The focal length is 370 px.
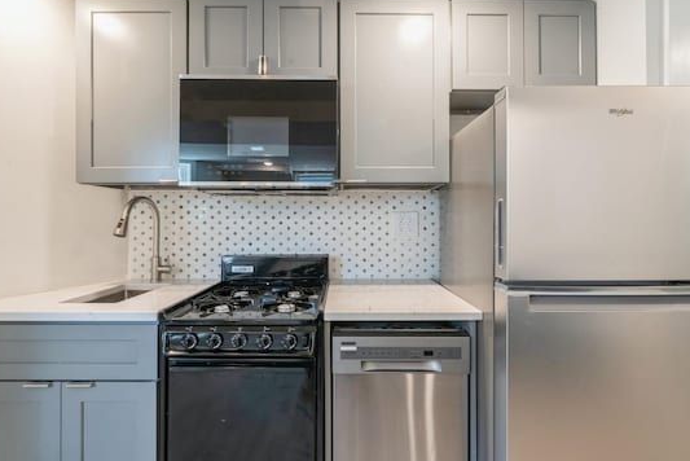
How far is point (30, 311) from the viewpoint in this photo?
129 cm

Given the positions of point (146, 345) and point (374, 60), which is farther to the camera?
point (374, 60)

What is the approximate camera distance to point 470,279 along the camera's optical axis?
1498 mm

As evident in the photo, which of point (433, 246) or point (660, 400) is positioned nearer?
point (660, 400)

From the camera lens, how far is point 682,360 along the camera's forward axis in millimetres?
1170

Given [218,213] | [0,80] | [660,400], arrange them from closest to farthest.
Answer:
[660,400] → [0,80] → [218,213]

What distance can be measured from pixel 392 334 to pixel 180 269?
1314 mm

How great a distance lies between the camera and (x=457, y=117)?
6.64 feet

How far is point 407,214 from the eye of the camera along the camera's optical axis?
2.07 metres

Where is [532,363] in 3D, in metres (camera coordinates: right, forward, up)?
(0.58, 1.16, -0.41)

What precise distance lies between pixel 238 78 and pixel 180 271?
1112 millimetres

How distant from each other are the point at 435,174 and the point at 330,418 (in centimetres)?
111

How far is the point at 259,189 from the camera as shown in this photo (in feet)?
6.11

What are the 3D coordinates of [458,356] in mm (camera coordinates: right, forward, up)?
(408, 1347, -451)

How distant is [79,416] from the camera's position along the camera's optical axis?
130 cm

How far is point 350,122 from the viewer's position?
5.55ft

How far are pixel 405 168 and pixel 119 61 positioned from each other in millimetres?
1410

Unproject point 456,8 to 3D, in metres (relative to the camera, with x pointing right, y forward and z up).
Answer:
(0.51, 1.68, 1.03)

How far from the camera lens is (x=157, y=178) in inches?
66.8

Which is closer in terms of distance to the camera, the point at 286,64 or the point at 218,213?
the point at 286,64

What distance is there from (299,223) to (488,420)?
127 cm

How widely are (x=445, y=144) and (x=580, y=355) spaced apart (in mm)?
986

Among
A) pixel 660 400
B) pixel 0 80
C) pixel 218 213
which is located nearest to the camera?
pixel 660 400
